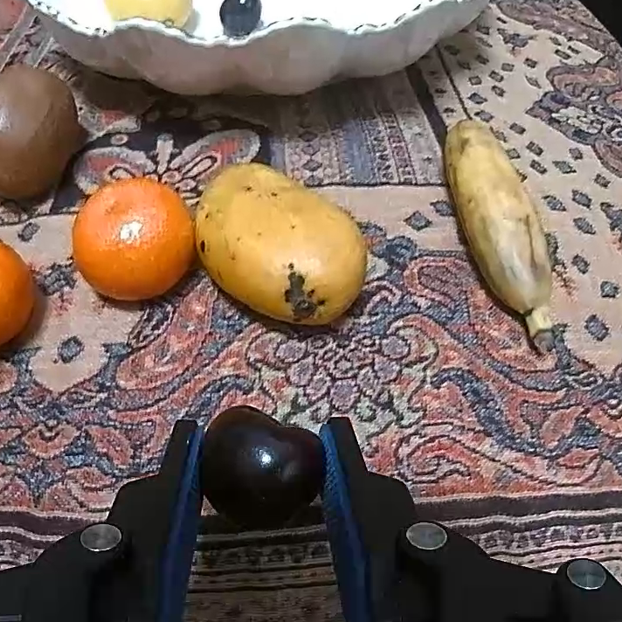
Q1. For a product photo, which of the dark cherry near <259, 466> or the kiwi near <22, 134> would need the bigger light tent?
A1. The kiwi

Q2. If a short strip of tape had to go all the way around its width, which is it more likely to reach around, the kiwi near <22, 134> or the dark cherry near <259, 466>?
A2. The dark cherry

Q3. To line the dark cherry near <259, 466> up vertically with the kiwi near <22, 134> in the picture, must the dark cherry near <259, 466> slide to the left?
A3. Yes

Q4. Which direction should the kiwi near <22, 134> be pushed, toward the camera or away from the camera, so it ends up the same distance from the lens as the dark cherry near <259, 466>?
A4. Toward the camera

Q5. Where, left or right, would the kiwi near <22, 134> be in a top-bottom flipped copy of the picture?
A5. Left

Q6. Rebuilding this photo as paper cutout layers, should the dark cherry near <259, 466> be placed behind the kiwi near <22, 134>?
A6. No

